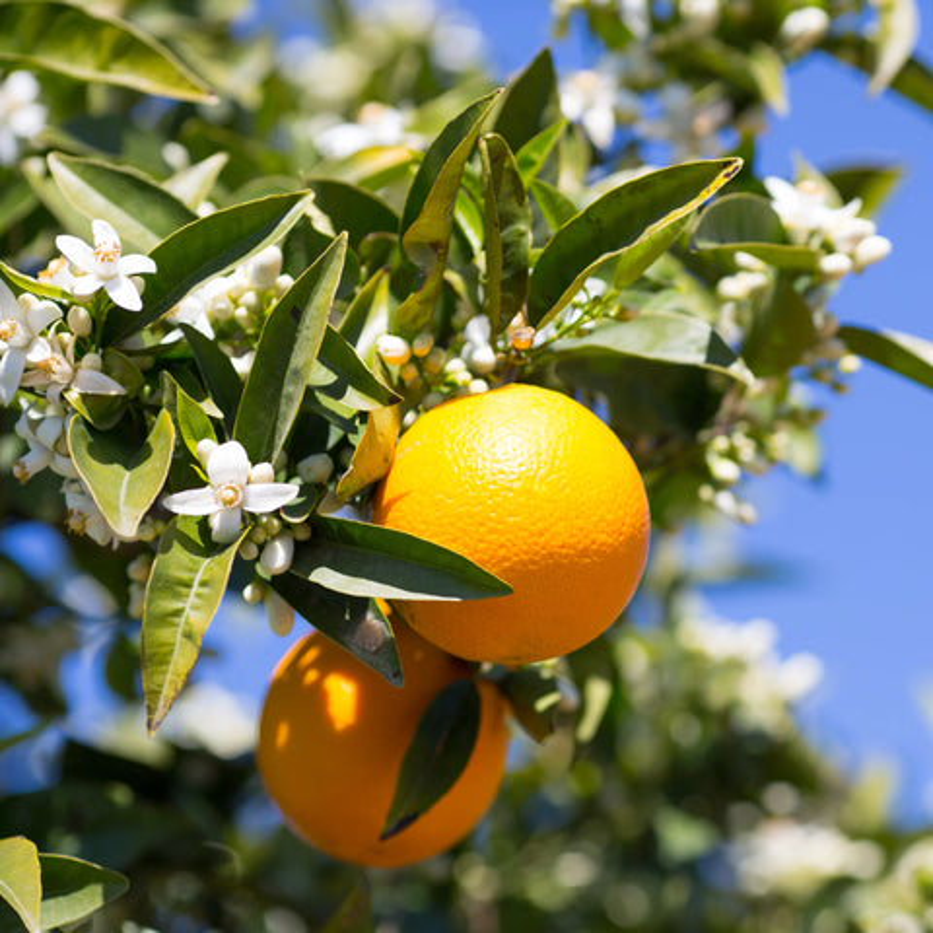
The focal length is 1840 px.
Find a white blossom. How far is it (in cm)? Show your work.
Pixel: (232, 492)
Edge pixels: (168, 508), (294, 484)
Size in pixels = √((294 − 168)² + (508 − 484)²) = 128 px
Real size ≈ 3.6 cm
Depth = focal length × real size / size in pixels = 1840 × 3.6 / 128 = 51.8 cm
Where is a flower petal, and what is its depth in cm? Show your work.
Pixel: (269, 496)
Edge pixels: (243, 500), (296, 490)
Size in pixels = √((296 − 243)² + (500 − 490)²) = 54 px
Real size ≈ 1.5 cm
Depth = focal length × real size / size in pixels = 1840 × 1.5 / 54 = 51.1 cm
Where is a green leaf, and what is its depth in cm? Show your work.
Pixel: (436, 212)
Edge pixels: (405, 333), (481, 98)
Size in pixels = √((481 − 405)² + (333 − 98)²) = 247 px
Real size ≈ 7.3 cm
Depth = focal length × real size / size in pixels = 1840 × 7.3 / 247 = 54.4 cm
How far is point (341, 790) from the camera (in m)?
0.572
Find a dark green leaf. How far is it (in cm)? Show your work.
Pixel: (286, 356)
Edge pixels: (249, 457), (343, 234)
Size in pixels = √((343 − 249)² + (457 − 234)²) = 242 px
Real size ≈ 6.9 cm
Depth = focal length × real size / size in pixels = 1840 × 6.9 / 242 = 52.5 cm
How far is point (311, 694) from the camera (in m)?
0.574
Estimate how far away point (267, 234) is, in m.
0.541
